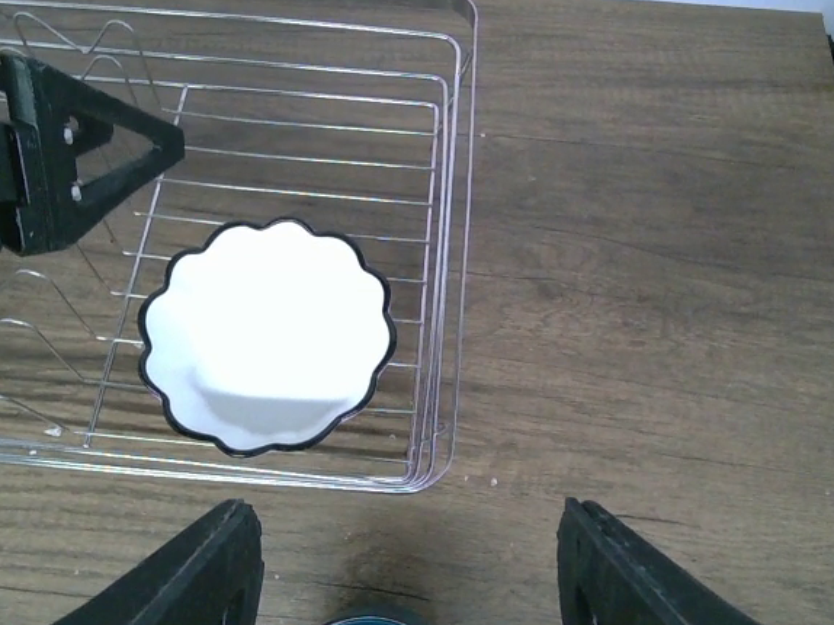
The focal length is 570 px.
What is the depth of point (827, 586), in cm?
34.0
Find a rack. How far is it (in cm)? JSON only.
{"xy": [321, 98], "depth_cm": 46.3}
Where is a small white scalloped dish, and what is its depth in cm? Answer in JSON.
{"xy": [269, 337], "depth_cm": 32.4}
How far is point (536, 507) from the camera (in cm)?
35.3
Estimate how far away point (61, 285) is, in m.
0.399
